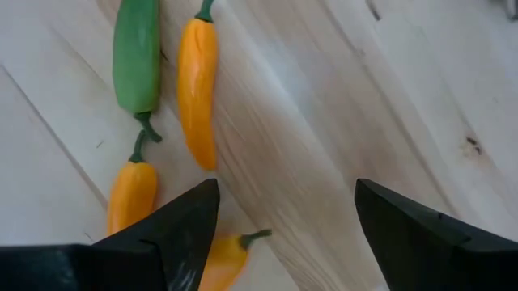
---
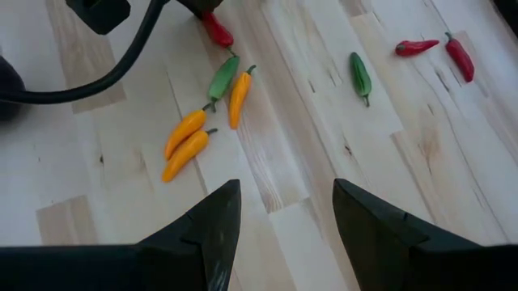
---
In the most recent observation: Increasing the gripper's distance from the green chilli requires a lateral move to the left.
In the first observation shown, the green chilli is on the left.
